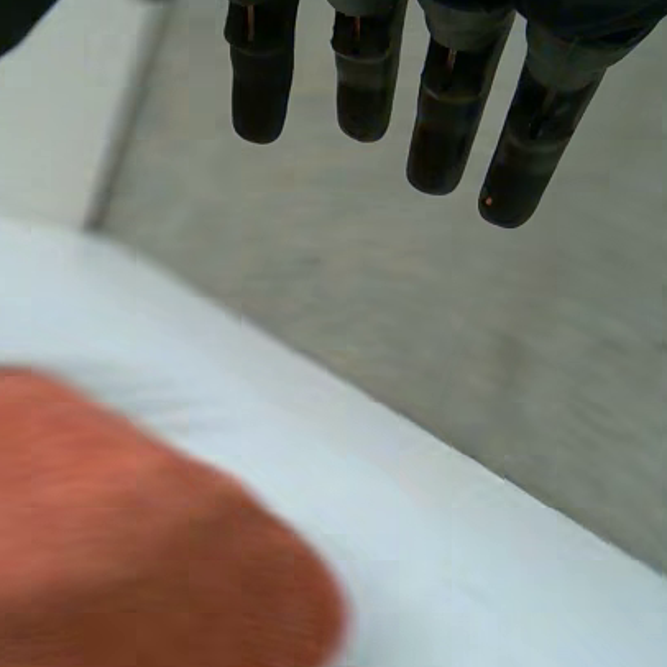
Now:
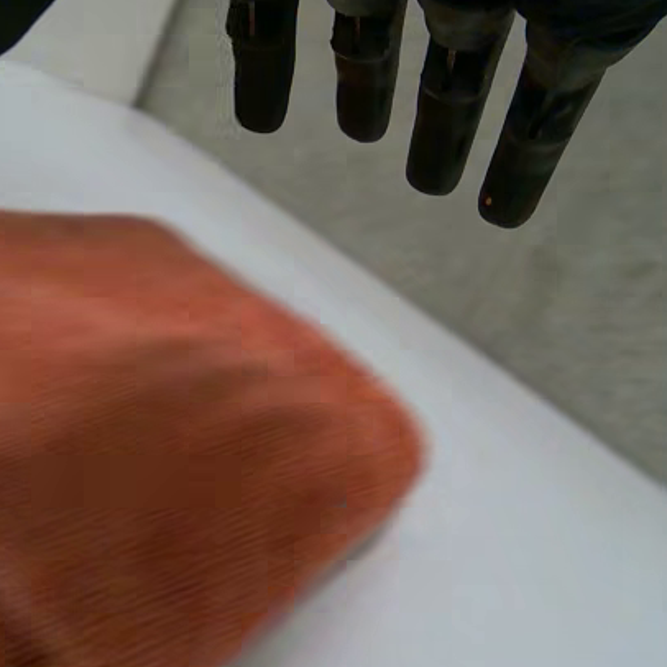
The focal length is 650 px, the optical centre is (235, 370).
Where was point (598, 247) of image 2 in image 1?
[565, 326]
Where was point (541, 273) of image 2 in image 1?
[509, 358]
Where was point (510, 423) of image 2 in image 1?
[490, 533]
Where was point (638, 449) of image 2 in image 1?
[645, 543]
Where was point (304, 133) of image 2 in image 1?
[253, 237]
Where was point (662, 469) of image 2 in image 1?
out of view
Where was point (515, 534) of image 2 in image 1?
out of view
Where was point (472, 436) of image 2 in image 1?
[440, 559]
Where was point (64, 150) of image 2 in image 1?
out of view
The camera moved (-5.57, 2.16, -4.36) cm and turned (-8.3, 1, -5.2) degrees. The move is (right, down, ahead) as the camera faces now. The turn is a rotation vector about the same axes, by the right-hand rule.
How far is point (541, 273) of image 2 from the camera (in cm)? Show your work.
Match in image 1: (509, 358)
Lens distortion: small
Corrected for the turn = (509, 358) rotated by (8.3, -1, 5.2) degrees = (503, 288)
Disparity in x = 503 − 541 = -38 px
Pixels from centre = 503 − 235 = 268 px
Depth = (focal length × move right − pixels from centre × move ahead) ÷ disparity = (650 × (-5.57) − 268 × (-4.36)) ÷ (-38) = (-3620.5 − (-1168.48)) ÷ (-38) = -2452.02 ÷ (-38) = 64.5 cm
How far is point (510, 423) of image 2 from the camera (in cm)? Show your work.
Match in image 1: (490, 533)
Lens distortion: small
Corrected for the turn = (490, 533) rotated by (8.3, -1, 5.2) degrees = (459, 456)
Disparity in x = 459 − 510 = -51 px
Pixels from centre = 459 − 235 = 224 px
Depth = (focal length × move right − pixels from centre × move ahead) ÷ disparity = (650 × (-5.57) − 224 × (-4.36)) ÷ (-51) = (-3620.5 − (-976.64)) ÷ (-51) = -2643.86 ÷ (-51) = 51.8 cm
